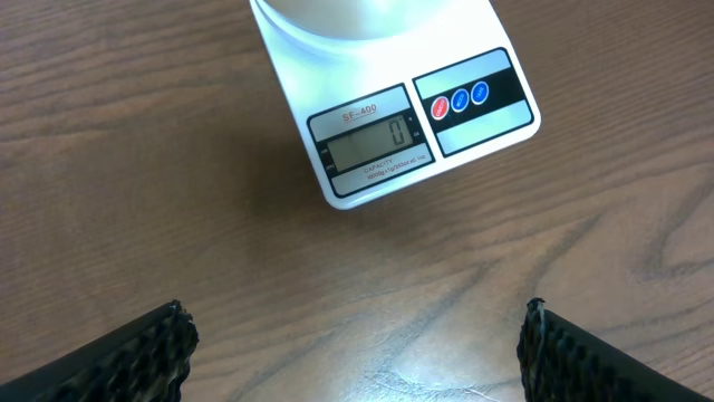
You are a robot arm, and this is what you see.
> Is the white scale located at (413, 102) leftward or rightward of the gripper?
right
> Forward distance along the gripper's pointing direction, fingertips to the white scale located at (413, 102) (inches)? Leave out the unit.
6.5
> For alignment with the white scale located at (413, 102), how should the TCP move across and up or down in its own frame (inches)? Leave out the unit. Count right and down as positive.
[1.4, -1.1]
